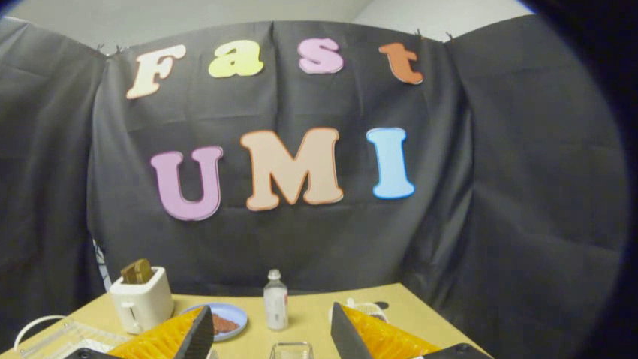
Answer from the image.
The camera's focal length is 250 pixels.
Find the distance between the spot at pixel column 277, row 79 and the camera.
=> About 974 mm
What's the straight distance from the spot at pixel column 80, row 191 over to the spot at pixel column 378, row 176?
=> About 1349 mm
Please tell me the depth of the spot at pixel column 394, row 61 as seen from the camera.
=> About 1056 mm
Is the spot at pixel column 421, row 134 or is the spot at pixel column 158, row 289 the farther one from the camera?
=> The spot at pixel column 421, row 134
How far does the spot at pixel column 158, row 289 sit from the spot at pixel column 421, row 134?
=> About 1165 mm
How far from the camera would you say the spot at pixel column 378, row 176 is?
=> About 948 mm
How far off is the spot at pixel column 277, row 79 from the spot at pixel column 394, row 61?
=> About 589 mm
